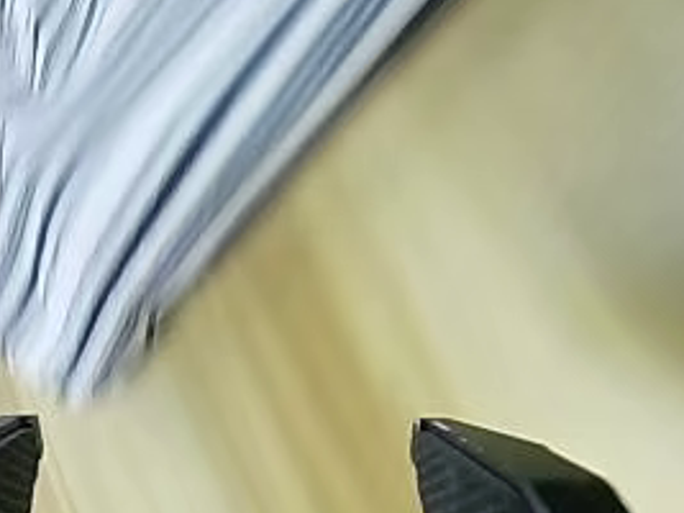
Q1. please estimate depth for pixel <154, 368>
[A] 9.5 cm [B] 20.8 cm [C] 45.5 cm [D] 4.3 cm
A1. B

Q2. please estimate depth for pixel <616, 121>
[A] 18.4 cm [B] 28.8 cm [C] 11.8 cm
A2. C

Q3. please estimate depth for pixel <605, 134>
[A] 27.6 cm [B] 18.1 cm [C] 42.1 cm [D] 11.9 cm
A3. D

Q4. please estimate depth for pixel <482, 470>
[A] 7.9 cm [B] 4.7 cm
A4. A

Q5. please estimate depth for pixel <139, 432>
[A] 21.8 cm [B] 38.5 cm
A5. A

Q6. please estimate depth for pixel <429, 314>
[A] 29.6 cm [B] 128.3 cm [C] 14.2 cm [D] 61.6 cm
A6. C

